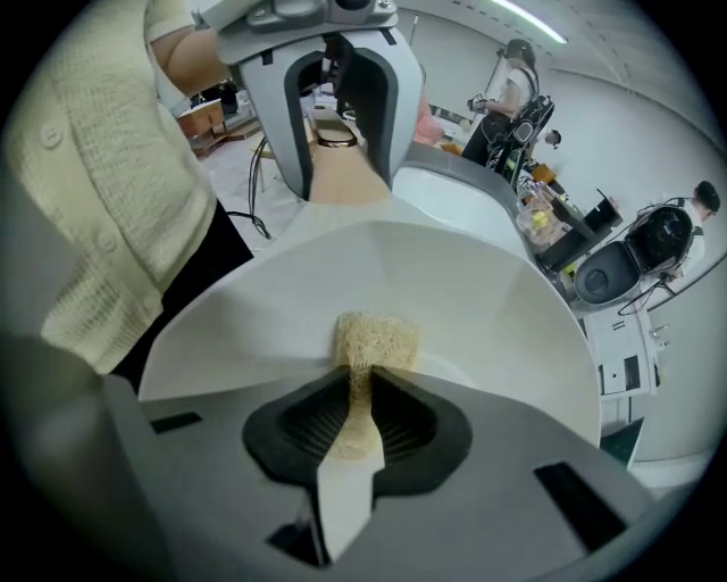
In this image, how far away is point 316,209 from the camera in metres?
0.088

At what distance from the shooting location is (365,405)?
0.104m

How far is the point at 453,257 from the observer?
10.6cm

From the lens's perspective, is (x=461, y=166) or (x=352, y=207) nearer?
(x=352, y=207)

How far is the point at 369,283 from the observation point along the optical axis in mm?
115

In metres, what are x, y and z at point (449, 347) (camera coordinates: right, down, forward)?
(0.081, 0.059, 0.146)

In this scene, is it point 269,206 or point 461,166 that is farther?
point 269,206

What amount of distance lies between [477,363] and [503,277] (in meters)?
0.088

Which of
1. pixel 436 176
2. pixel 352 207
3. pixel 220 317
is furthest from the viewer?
pixel 436 176

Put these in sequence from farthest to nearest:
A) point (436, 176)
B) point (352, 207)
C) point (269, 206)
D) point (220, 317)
point (269, 206)
point (436, 176)
point (352, 207)
point (220, 317)

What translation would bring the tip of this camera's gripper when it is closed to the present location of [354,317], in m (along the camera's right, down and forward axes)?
(0.001, -0.028, 0.020)

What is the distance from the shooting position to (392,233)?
97mm

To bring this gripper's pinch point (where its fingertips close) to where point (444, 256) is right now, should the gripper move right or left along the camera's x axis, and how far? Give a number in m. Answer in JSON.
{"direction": "right", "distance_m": 0.061}

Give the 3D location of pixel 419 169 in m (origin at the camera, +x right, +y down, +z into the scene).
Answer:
(0.139, -0.281, 0.365)

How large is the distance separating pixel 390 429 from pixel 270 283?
0.102m

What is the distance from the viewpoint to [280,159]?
0.082 metres

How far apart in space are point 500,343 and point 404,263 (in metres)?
0.121

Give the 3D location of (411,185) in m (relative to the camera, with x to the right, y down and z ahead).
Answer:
(0.104, -0.210, 0.329)

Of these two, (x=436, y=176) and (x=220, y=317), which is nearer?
(x=220, y=317)

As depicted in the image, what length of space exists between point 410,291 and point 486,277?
5.9 centimetres

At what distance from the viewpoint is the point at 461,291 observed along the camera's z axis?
0.122 metres

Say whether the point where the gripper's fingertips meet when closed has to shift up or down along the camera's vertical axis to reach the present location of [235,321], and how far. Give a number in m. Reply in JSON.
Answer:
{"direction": "up", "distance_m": 0.035}

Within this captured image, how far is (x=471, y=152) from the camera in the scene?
1.039 meters

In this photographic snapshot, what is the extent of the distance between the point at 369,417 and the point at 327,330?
0.071 m

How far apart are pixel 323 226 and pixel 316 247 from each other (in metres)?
0.011

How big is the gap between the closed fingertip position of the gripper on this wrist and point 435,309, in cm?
7.9

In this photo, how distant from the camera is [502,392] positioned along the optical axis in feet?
0.401
